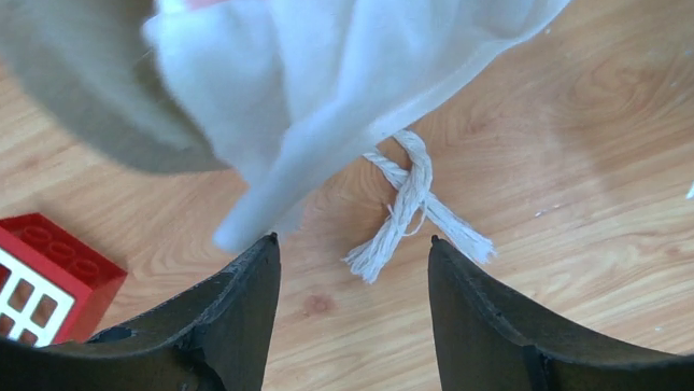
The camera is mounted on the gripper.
Is the pixel column number of the red block near (37, 285) higher than that of the image's centre column?
No.
Would tapping the red block near (37, 285) from the left move it closer to the middle of the image?
Yes.
